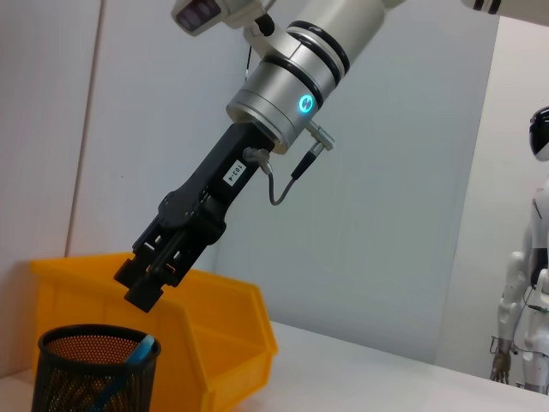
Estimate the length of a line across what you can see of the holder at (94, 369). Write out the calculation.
Actual span ~ 7.5 cm
Edges: (37, 368), (155, 368)
Span in the image = 155 - 37 = 118 px
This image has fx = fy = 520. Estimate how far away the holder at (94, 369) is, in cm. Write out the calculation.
Distance from the camera = focal length * actual span / span in the image = 520 * 7.5 / 118 = 33.1 cm
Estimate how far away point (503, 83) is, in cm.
216.7
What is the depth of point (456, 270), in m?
2.260
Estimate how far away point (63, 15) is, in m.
0.515
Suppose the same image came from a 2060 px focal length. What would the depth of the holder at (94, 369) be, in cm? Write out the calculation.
Distance from the camera = focal length * actual span / span in the image = 2060 * 7.5 / 118 = 130.9 cm
